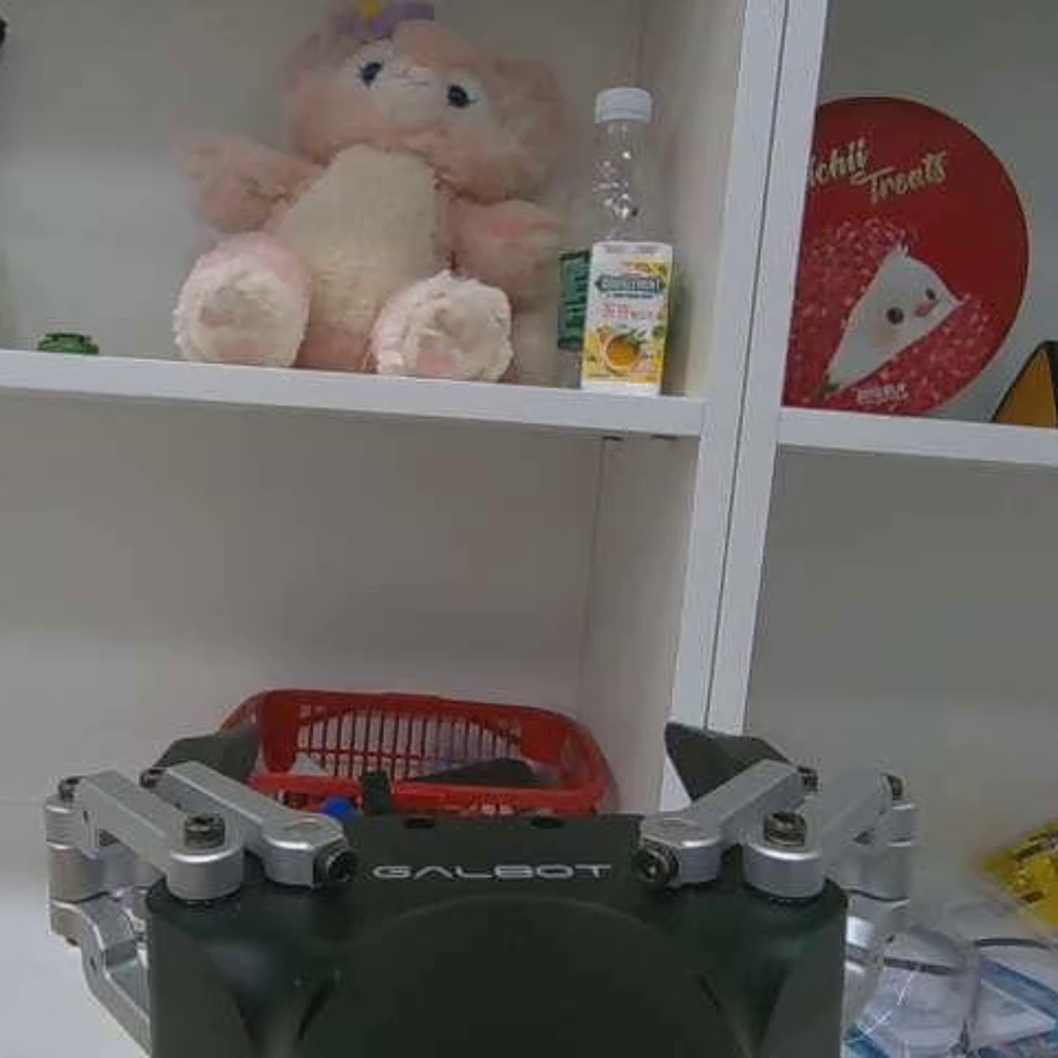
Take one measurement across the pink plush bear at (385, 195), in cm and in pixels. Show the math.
Actual size ≈ 21.1 cm
Opposite edges: (199, 183), (533, 206)
Size in the image = √((533 - 199)² + (206 - 183)²) = 335 px
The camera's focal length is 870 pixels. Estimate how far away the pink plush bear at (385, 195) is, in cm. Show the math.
Depth = focal length × actual size / size in the image = 870 × 21.1 / 335 = 54.8 cm
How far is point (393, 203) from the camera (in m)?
0.530
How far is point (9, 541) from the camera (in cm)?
66.8
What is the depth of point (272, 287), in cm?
44.0
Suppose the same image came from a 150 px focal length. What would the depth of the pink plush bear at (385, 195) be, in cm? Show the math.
Depth = focal length × actual size / size in the image = 150 × 21.1 / 335 = 9.4 cm
